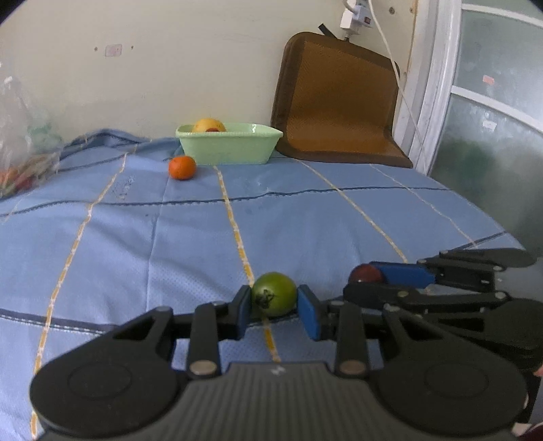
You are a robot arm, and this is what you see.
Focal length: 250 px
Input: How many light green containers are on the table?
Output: One container.
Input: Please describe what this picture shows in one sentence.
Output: A black robotic gripper is positioned over a table covered with a blue striped cloth, on which there are several round fruit-like objects and a light green container, with a brown board standing behind them.
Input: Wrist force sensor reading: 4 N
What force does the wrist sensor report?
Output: 4 N.
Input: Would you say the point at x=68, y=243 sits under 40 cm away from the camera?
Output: Yes.
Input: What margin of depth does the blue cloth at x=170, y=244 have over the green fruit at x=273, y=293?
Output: Roughly 5.9 cm.
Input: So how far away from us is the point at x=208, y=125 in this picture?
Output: Roughly 40.7 cm.
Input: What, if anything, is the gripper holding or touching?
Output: The gripper appears to have a round green fruit-like object between its fingertips.
